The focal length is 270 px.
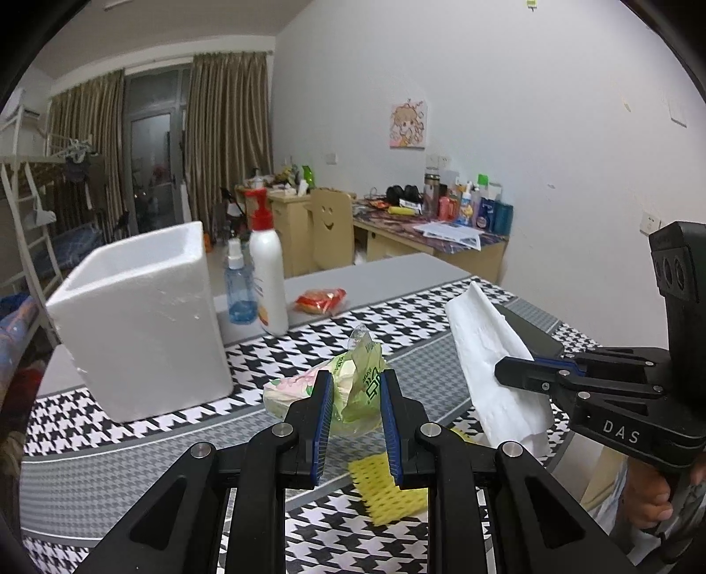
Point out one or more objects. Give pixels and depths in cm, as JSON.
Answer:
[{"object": "blue spray bottle", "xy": [241, 287], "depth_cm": 37.2}, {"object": "green tissue packet", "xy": [353, 389], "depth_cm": 10.8}, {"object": "yellow sponge cloth", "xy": [388, 490], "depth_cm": 17.4}, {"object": "white foam box", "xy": [141, 318], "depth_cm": 18.0}, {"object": "white pump bottle", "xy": [267, 274], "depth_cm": 32.7}, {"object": "red snack packet", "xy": [320, 301], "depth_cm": 42.3}]

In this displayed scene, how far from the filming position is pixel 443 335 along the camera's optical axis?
1.282ft

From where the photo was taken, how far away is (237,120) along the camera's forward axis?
107.04 inches

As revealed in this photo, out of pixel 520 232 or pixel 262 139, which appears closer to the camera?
pixel 520 232

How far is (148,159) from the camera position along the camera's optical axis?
2.379 metres

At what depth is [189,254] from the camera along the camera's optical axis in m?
0.200

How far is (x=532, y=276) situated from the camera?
1.039 m

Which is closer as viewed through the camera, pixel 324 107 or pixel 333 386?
pixel 333 386

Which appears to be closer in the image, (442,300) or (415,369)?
(415,369)

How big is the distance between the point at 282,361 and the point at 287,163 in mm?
3184

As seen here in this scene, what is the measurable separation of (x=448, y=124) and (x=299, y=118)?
6.441 ft

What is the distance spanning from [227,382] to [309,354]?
11.6cm

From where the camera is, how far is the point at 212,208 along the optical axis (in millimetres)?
3016

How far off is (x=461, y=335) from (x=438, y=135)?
4.789 feet

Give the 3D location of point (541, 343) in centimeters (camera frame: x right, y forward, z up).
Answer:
(29.2, 35.1, -5.7)

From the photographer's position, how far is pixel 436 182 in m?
1.154

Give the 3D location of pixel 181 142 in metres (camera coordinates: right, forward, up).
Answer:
(-2.289, 2.539, 2.164)

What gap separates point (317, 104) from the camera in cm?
203.2
